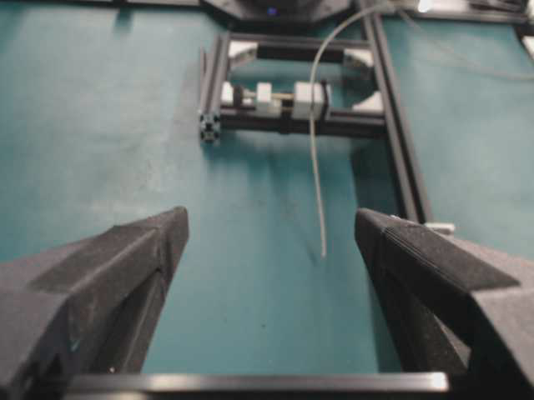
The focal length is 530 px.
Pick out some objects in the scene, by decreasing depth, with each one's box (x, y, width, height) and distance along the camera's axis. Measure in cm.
1. white cable: [396, 8, 138, 73], 61.3 cm
2. white plastic bracket: [229, 41, 29, 29], 54.9 cm
3. black aluminum frame: [199, 16, 233, 207], 46.8 cm
4. white connector block: [292, 82, 34, 37], 46.3 cm
5. white connector block: [256, 82, 26, 36], 46.1 cm

